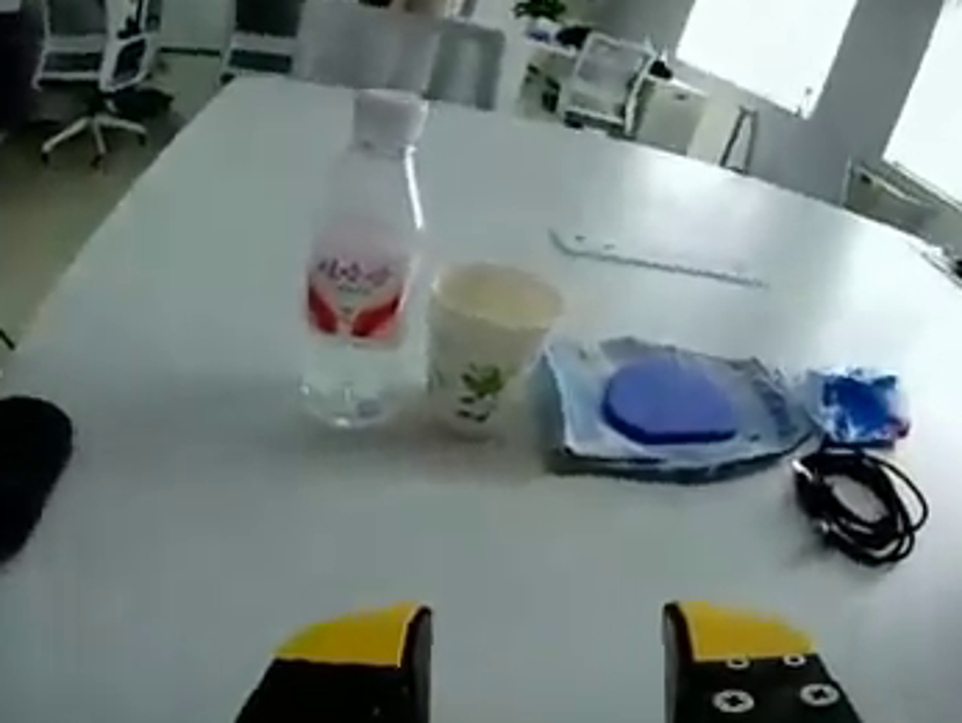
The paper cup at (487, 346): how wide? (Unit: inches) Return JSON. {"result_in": 2.2}
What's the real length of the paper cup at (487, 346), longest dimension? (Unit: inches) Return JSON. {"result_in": 3.7}
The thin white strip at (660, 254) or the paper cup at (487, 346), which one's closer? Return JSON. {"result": "paper cup"}
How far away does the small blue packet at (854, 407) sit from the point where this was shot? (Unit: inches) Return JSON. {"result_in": 19.0}
